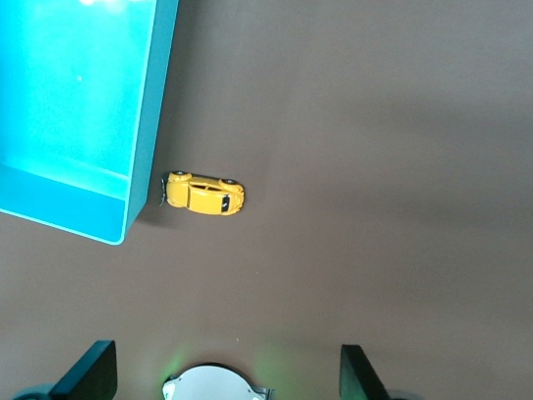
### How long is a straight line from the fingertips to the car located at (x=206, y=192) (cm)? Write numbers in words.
thirty-five centimetres

